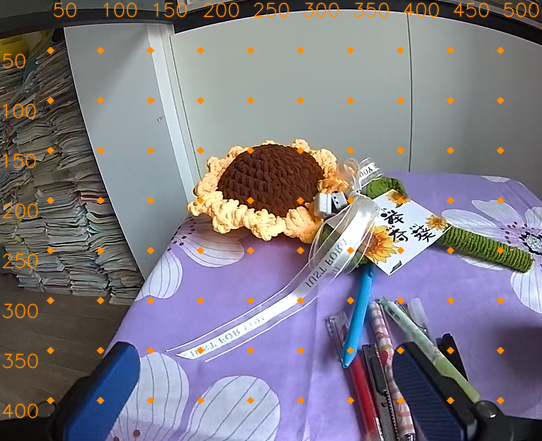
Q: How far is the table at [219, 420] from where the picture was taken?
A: about 6.6 inches
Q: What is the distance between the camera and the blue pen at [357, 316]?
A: about 8.5 inches
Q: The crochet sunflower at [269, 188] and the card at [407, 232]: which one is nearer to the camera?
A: the card
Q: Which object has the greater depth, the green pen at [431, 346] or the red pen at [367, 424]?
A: the green pen
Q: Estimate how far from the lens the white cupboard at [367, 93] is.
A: about 23.7 inches
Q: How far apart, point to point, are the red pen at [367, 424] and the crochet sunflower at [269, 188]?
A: about 9.9 inches
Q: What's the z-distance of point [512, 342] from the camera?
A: about 7.0 inches
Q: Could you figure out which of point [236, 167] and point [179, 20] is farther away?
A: point [179, 20]
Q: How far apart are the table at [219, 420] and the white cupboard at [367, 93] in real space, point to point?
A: about 25.5 inches
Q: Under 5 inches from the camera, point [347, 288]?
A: no
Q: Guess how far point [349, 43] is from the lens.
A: about 21.6 inches
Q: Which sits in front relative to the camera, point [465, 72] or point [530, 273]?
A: point [530, 273]
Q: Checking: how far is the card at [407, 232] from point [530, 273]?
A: about 6.3 inches
